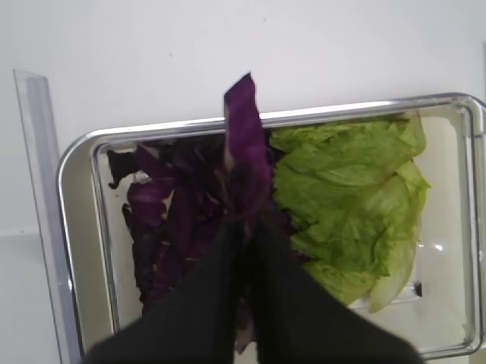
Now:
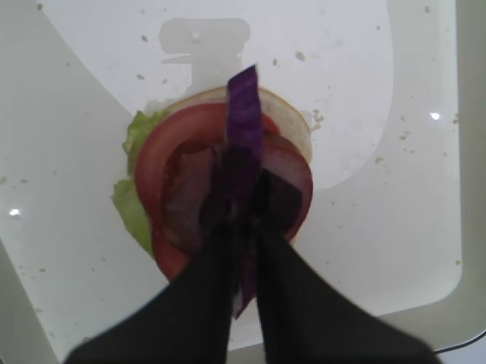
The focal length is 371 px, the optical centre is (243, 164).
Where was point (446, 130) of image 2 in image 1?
out of view
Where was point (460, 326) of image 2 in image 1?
out of view
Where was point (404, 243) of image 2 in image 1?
out of view
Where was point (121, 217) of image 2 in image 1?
out of view
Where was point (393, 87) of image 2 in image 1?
out of view
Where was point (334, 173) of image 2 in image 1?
out of view
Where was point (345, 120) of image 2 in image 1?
out of view
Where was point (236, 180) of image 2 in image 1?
moved
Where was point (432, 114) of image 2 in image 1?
out of view
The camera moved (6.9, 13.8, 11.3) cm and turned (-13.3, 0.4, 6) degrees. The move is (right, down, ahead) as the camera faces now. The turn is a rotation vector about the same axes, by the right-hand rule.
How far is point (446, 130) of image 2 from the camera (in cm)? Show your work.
Same point in image 1: out of view, so can't triangulate
Estimated depth ≈ 18.5 cm
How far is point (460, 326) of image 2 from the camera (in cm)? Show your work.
Same point in image 1: out of view, so can't triangulate
Estimated depth ≈ 20.2 cm
